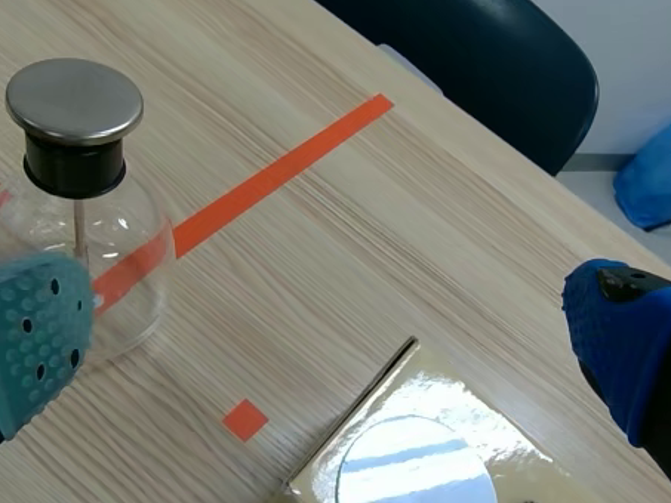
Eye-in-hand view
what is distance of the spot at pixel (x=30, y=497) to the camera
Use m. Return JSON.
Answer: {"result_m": 0.286}
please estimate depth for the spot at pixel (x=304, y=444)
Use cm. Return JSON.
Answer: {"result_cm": 33.6}
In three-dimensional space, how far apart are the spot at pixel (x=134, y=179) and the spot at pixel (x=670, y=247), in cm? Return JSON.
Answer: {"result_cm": 184.9}
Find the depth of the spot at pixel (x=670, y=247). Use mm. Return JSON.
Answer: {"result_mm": 1741}
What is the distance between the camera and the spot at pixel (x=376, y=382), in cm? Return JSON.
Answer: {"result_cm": 25.6}
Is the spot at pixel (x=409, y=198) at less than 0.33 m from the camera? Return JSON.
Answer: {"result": false}
